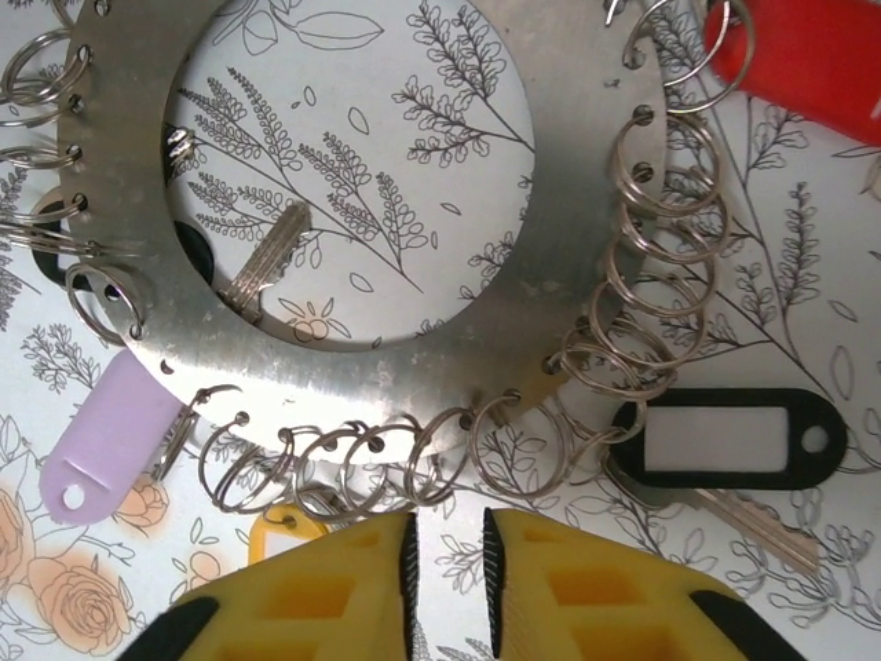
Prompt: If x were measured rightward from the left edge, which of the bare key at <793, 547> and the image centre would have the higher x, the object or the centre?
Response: the object

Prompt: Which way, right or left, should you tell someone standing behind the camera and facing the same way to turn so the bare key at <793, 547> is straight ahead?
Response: right

